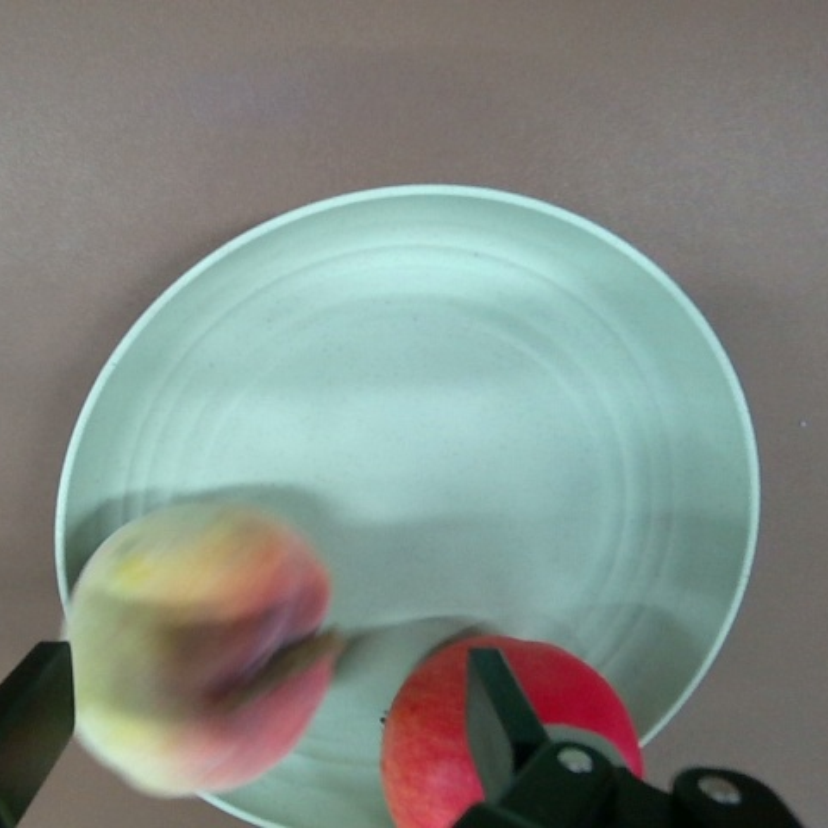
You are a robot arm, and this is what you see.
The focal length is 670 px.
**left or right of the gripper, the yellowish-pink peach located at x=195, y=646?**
The answer is left.

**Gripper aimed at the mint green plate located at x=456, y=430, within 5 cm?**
Nope.

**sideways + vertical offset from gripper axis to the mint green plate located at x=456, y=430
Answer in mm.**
Move the gripper 58 mm right and 47 mm up.

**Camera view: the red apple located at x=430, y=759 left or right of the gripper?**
For the red apple located at x=430, y=759, it's right.

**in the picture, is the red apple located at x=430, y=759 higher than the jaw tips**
Nope.

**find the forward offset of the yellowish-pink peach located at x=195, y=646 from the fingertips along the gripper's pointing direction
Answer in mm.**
About 19 mm.

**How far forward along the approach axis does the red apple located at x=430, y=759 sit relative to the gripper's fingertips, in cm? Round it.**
Approximately 3 cm.

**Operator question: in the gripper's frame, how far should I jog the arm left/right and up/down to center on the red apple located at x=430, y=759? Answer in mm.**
To line the gripper up with the red apple located at x=430, y=759 in its own frame, it should move 44 mm right and 46 mm down.

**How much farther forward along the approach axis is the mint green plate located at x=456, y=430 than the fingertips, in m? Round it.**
0.07 m forward.

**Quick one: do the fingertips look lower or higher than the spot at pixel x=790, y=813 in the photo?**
In the photo, the fingertips appear higher than the spot at pixel x=790, y=813.

